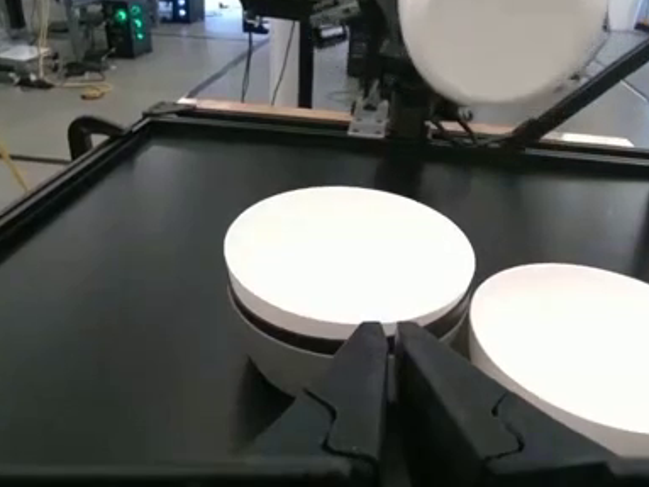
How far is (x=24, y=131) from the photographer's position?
3591mm

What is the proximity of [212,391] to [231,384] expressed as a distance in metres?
0.01

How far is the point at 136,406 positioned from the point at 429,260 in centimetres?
20.6

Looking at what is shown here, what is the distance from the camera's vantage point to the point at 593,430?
0.26m

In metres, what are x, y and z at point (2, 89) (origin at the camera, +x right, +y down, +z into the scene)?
(-2.537, -1.215, 4.384)

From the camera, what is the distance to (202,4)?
6006 millimetres

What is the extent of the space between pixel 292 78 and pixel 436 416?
197.3 centimetres

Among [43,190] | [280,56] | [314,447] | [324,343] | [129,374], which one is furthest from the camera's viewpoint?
[280,56]

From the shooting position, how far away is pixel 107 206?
1.941 feet

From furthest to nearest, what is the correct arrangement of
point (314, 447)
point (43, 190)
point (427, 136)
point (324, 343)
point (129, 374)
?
point (427, 136) > point (43, 190) > point (129, 374) > point (324, 343) > point (314, 447)

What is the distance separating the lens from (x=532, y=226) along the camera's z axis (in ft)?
1.91

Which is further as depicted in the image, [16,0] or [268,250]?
[16,0]

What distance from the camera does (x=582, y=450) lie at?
0.06m

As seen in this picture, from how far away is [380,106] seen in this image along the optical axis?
864mm

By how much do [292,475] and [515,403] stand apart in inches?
1.73

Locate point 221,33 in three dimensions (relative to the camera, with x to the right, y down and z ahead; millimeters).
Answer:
(-1129, -2299, 6068)

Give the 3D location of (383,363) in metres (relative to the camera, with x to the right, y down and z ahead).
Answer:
(0.009, 0.019, 0.085)

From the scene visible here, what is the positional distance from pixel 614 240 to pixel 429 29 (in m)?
0.32

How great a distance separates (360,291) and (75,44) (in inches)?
216.77

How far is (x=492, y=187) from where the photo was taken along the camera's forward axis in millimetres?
671

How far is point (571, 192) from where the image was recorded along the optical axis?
66.4 centimetres

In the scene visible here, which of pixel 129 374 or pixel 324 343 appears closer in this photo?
pixel 324 343

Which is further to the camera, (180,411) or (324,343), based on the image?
(180,411)
